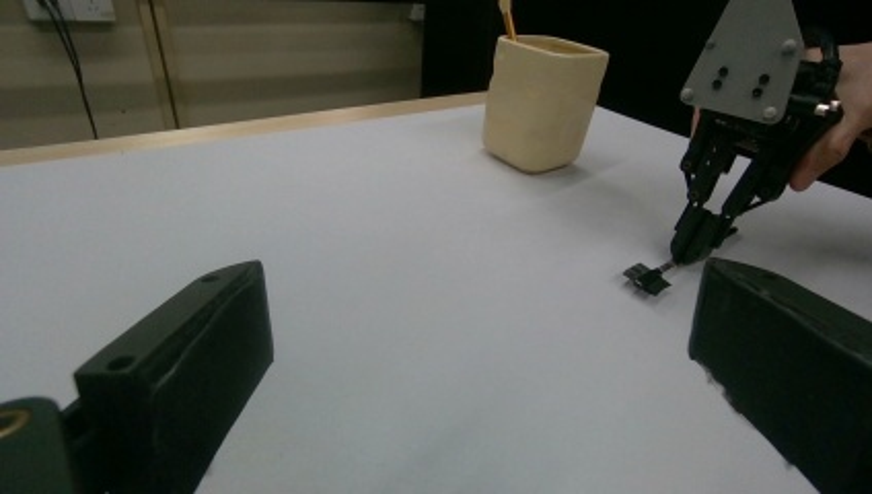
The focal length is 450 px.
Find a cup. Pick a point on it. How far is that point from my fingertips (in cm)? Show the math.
Where the fingertips would meet: at (477, 273), depth ≈ 11.2 cm
Cup: at (550, 68), depth ≈ 36.9 cm
Ahead = object depth - fingertip depth = 36.9 - 11.2 = 25.7 cm
Right of the fingertips ≈ 8.5 cm
Down from the fingertips ≈ -15.4 cm
Straight-line distance = √(ahead² + right² + down²) = √(25.7² + 8.5² + (-15.4)²) = 31.1 cm
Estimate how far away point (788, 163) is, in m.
0.274
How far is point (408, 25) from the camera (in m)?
1.704
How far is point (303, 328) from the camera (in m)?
0.230
